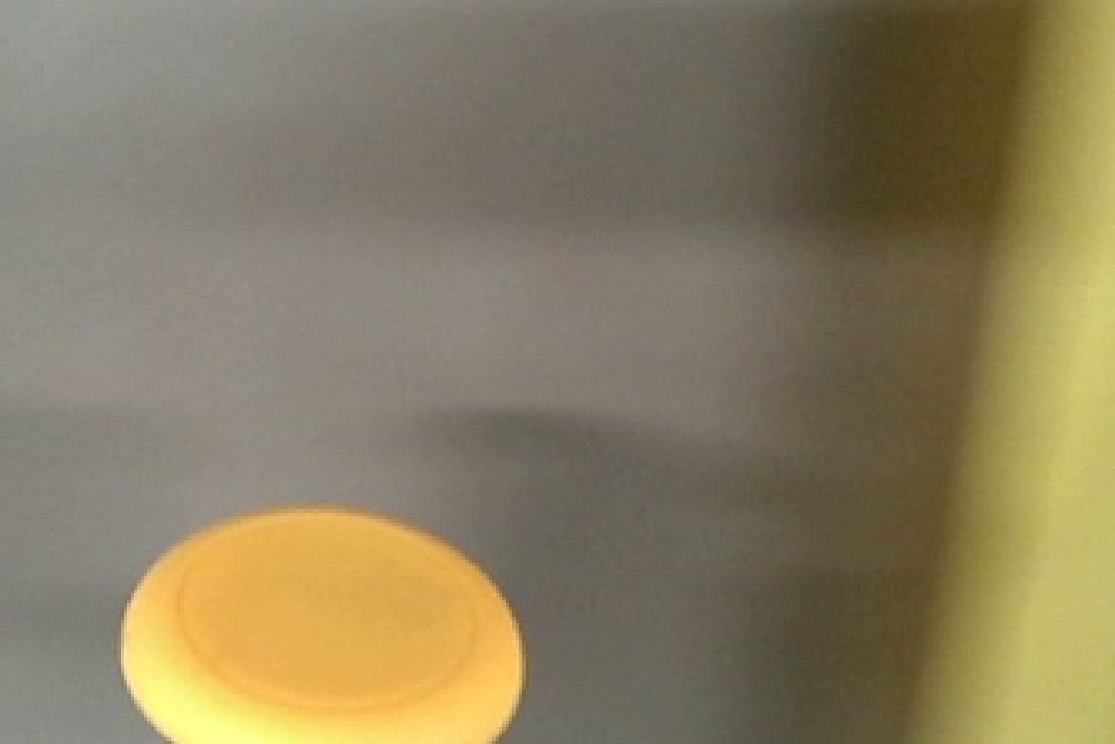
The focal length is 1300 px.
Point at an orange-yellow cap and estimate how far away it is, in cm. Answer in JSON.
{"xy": [323, 648], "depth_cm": 12.7}
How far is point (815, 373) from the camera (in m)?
0.185
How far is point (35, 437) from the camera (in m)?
0.200
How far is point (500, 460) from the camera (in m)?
0.196
